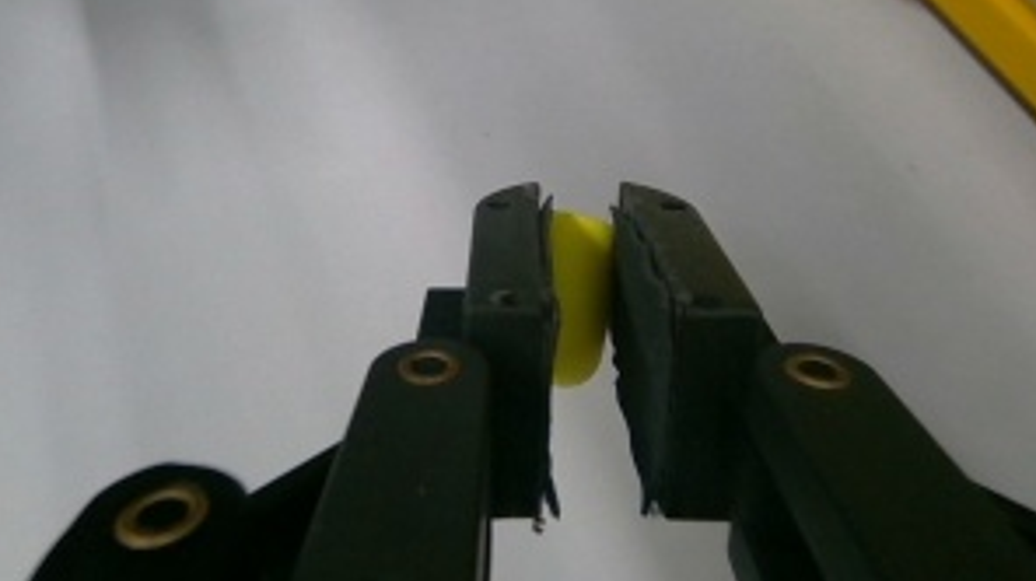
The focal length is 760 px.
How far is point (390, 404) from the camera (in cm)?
6.2
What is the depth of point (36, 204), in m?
0.224
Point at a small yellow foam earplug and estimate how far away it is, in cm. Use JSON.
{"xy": [579, 232], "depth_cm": 9.3}
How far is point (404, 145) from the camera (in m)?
0.210
